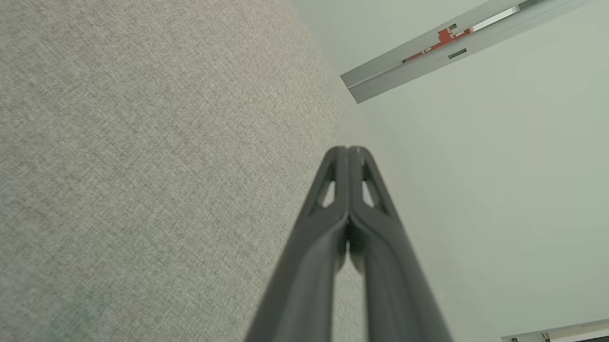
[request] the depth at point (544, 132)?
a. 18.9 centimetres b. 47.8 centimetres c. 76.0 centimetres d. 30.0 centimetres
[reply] c. 76.0 centimetres
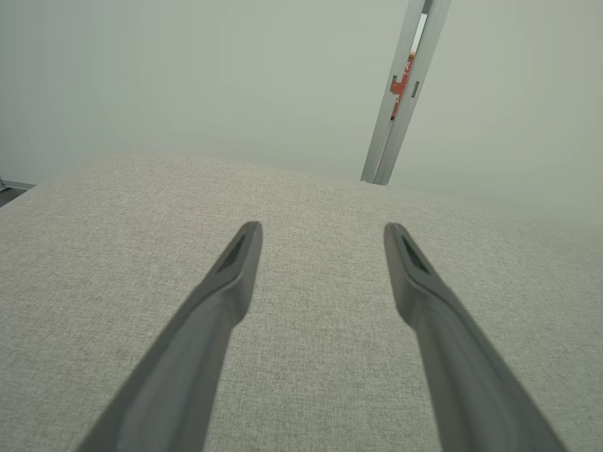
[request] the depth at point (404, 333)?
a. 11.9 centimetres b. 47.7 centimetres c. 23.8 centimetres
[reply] c. 23.8 centimetres
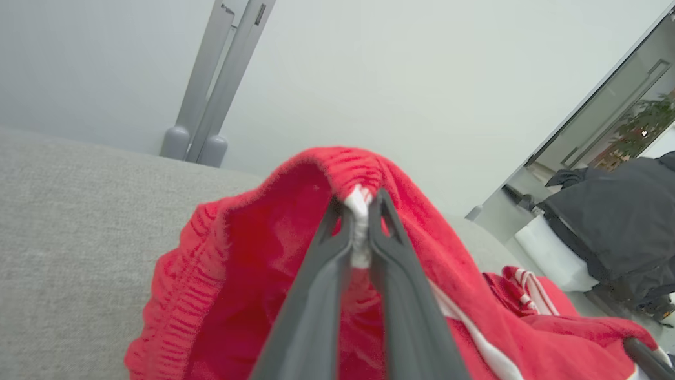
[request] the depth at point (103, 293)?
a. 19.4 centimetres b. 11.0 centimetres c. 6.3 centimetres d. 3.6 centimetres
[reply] a. 19.4 centimetres
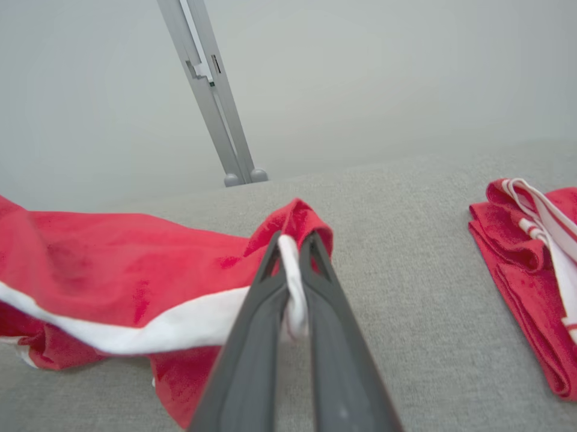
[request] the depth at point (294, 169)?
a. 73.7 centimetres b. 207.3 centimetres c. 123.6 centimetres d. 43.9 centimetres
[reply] a. 73.7 centimetres
